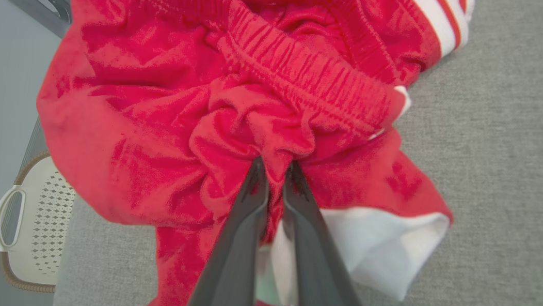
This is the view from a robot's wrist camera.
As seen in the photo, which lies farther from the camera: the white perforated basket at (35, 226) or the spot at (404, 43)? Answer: The white perforated basket at (35, 226)
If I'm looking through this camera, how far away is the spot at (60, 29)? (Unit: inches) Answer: Approx. 23.2 inches
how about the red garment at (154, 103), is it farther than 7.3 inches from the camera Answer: No
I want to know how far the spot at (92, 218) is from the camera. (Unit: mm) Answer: Approx. 159 millimetres
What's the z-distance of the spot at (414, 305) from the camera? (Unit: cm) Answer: Approx. 10.6 centimetres
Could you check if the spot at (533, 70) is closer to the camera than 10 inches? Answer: Yes
